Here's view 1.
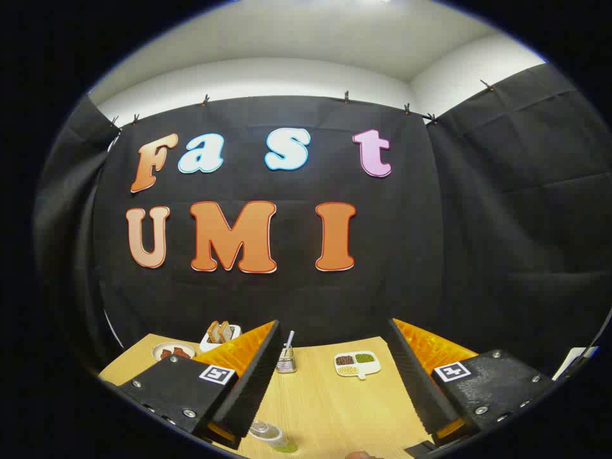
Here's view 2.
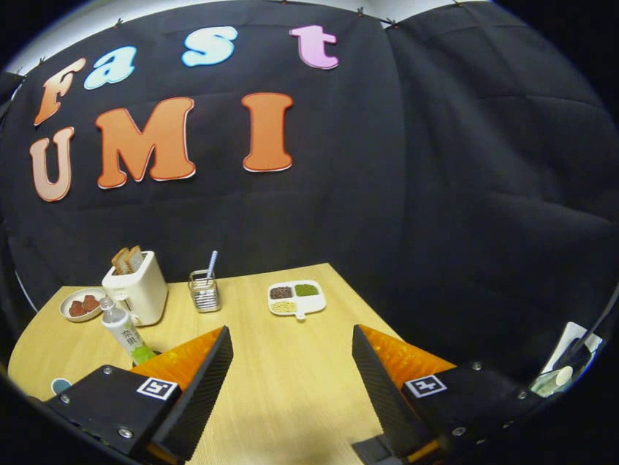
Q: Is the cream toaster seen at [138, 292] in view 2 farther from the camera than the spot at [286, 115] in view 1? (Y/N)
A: N
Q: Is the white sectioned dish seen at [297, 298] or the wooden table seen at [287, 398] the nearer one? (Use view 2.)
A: wooden table
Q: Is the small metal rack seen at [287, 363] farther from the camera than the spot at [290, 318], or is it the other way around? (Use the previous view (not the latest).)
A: spot at [290, 318]
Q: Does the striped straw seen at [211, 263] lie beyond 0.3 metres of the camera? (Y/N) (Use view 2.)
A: Y
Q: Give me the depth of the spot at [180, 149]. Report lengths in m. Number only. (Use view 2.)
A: 0.625
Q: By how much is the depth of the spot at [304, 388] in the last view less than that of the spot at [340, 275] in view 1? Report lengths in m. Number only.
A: 0.446
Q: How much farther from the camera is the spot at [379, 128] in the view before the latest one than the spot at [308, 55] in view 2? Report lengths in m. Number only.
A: 0.277
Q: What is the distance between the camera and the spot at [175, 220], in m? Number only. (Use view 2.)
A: 0.689
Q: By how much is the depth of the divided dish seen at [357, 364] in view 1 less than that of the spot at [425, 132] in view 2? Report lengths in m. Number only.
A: 0.194
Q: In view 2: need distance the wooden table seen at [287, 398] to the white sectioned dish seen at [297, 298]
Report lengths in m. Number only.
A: 0.326
